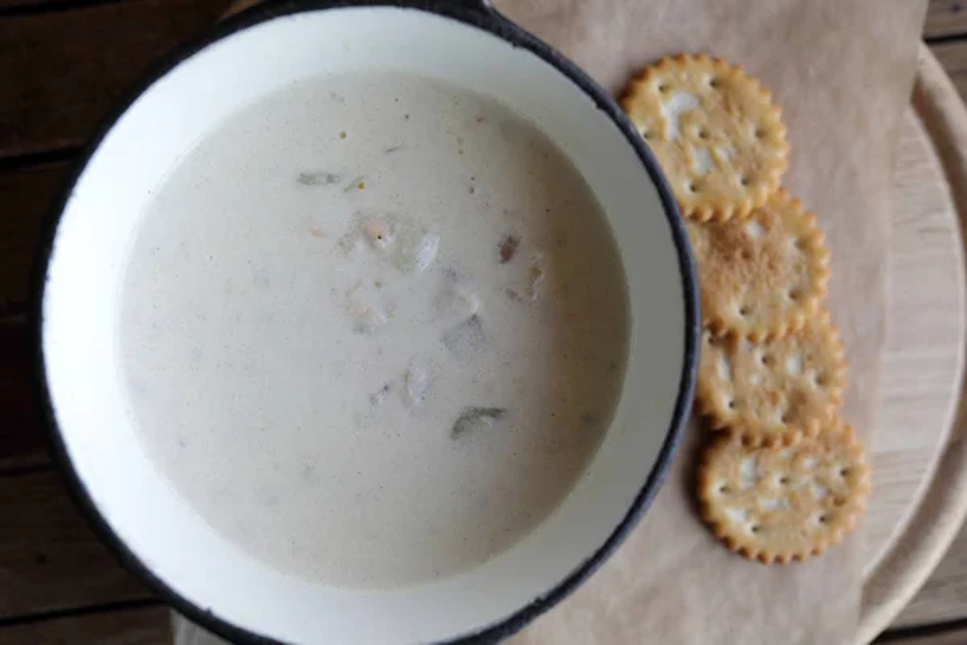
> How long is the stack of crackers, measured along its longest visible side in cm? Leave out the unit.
14.2
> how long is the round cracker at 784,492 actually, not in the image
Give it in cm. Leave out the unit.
4.7
